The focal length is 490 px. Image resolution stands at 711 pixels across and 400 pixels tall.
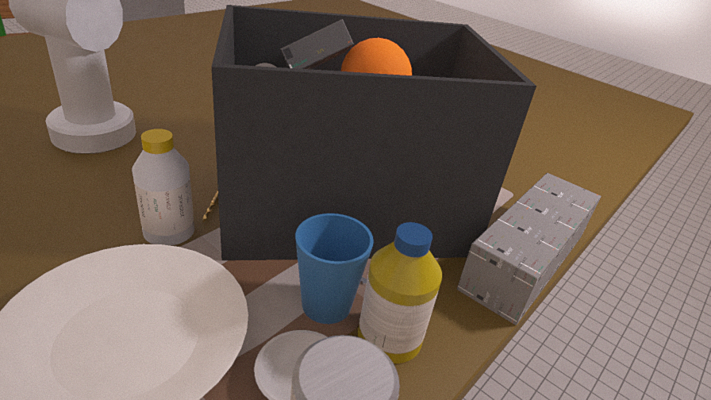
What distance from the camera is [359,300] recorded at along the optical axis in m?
0.511

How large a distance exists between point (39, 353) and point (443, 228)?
407mm

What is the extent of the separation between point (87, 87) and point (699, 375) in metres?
1.761

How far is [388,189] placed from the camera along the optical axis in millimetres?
512

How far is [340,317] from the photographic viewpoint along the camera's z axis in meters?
0.481

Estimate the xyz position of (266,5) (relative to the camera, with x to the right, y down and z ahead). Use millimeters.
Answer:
(-260, -567, 1417)

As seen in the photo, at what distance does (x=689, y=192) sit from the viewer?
240.9 centimetres

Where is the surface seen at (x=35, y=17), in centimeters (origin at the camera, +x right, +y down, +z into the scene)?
(-38.5, -21.9, 58.6)

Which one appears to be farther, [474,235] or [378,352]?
[474,235]

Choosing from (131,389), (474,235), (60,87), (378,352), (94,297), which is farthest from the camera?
(60,87)

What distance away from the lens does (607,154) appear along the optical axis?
2.859 ft

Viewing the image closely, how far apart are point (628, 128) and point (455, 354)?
0.739 m

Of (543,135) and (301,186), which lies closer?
(301,186)

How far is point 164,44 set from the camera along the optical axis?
1.062m

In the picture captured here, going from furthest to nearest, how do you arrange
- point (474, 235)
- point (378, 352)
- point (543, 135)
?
point (543, 135) > point (474, 235) > point (378, 352)

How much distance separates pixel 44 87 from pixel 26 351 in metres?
0.584

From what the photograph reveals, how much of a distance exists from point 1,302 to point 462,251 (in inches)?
18.80

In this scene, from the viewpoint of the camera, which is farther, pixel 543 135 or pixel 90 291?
pixel 543 135

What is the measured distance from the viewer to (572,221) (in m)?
0.559

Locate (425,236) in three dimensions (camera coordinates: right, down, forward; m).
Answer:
(0.058, 0.030, 0.402)

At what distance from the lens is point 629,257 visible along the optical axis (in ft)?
6.285

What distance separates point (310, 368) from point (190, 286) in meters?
0.235

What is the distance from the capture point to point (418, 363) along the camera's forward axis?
456 millimetres
